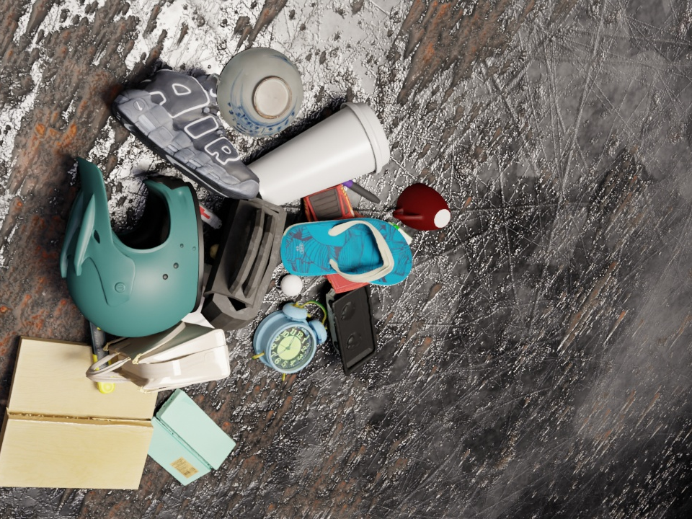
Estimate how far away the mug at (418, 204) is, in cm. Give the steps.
Opposite edges: (392, 213), (450, 213)
Actual size across the view ≈ 11.0 cm
Size in pixels = 450 − 392 = 58 px
Focal length ≈ 660 px
Distance = focal length × actual size ÷ size in pixels = 660 × 11.0 ÷ 58 = 125.2 cm
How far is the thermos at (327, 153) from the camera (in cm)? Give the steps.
Opposite edges: (259, 182), (384, 131)
Actual size across the view ≈ 22.7 cm
Size in pixels = √((384 − 259)² + (182 − 131)²) = 135 px
Distance = focal length × actual size ÷ size in pixels = 660 × 22.7 ÷ 135 = 111.0 cm
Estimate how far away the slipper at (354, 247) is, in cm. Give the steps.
Opposite edges: (281, 242), (412, 256)
Actual size across the view ≈ 22.4 cm
Size in pixels = √((412 − 281)² + (256 − 242)²) = 132 px
Distance = focal length × actual size ÷ size in pixels = 660 × 22.4 ÷ 132 = 112.0 cm
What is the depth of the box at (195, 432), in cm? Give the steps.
Opposite edges: (158, 410), (217, 469)
Actual size across the view ≈ 15.9 cm
Size in pixels = √((217 − 158)² + (469 − 410)²) = 83 px
Distance = focal length × actual size ÷ size in pixels = 660 × 15.9 ÷ 83 = 126.4 cm
